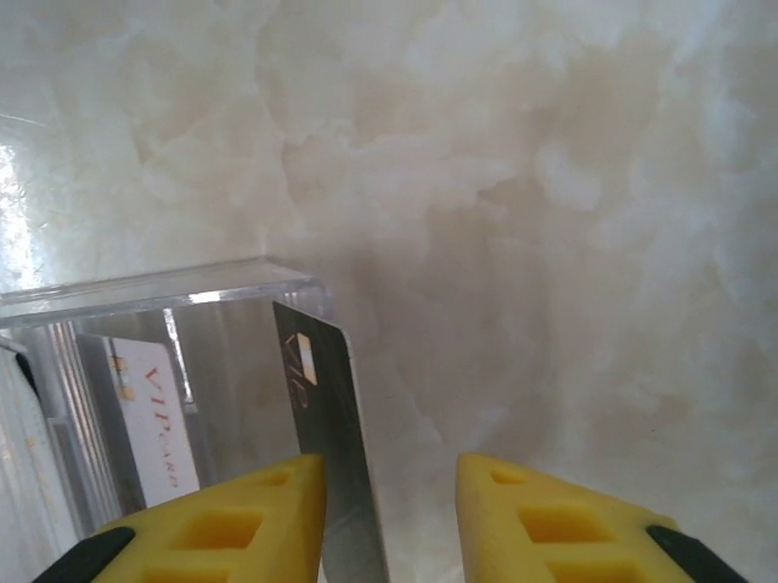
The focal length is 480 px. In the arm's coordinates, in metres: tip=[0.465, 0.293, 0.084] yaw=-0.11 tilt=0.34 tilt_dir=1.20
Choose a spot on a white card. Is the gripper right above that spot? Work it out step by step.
White card: at (152, 425)
Spot straight below the gripper: (371, 375)
Offset right in the picture ≈ -0.055 m
Offset up in the picture ≈ 0.002 m
Picture right, in the arm's axes = (cos(yaw), sin(yaw)) = (cos(-0.11), sin(-0.11)) = (0.994, -0.110)
Picture up, in the arm's axes = (-sin(yaw), cos(yaw)) = (0.110, 0.994)
Move = offset right × picture right + offset up × picture up = -0.055 × (0.994, -0.110) + 0.002 × (0.110, 0.994) = (-0.054, 0.008) m
New position = tip + move = (0.465, 0.293) + (-0.054, 0.008) = (0.411, 0.301) m
Length of the move = √((-0.054)² + 0.008²) = 0.055 m
Lined up (within 0.02 m)? 0.055 ≥ 0.02, so no
